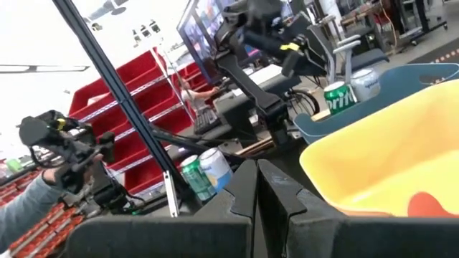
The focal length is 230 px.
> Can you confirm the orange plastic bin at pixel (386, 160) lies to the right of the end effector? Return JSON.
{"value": true}
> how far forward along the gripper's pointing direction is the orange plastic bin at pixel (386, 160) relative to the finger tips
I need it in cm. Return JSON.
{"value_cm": 24.5}
